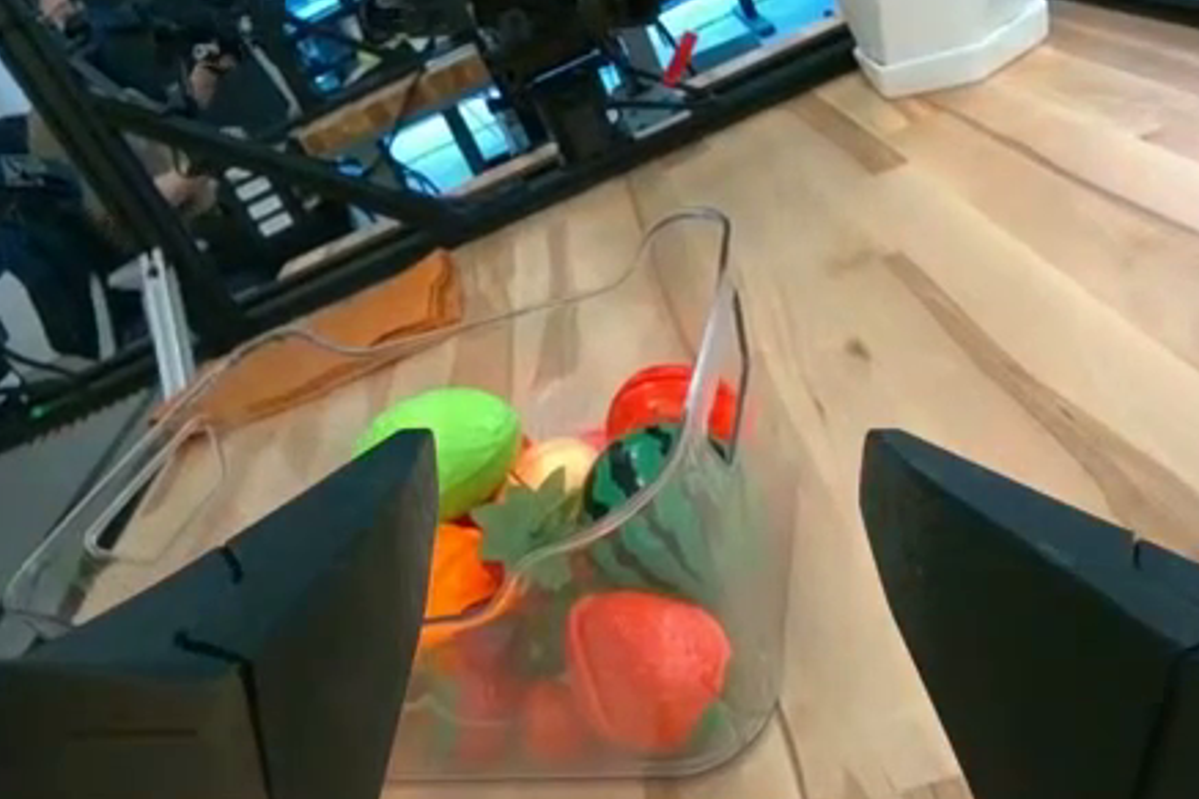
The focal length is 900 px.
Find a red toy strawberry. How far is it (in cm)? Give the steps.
Pixel: (651, 652)
Opposite edges: (568, 653), (720, 691)
Size in the image = sqrt((720 - 568)^2 + (691 - 653)^2) = 157 px
True size ≈ 4.5 cm
Depth = focal length * true size / size in the image = 900 * 4.5 / 157 = 25.8 cm
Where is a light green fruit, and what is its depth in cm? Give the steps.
Pixel: (467, 415)
Opposite edges: (398, 401), (501, 483)
Size in the image = sqrt((501 - 398)^2 + (483 - 401)^2) = 132 px
True size ≈ 5.1 cm
Depth = focal length * true size / size in the image = 900 * 5.1 / 132 = 34.8 cm
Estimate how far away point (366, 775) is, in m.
0.08
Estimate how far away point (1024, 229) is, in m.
0.43
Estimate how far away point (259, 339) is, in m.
0.75
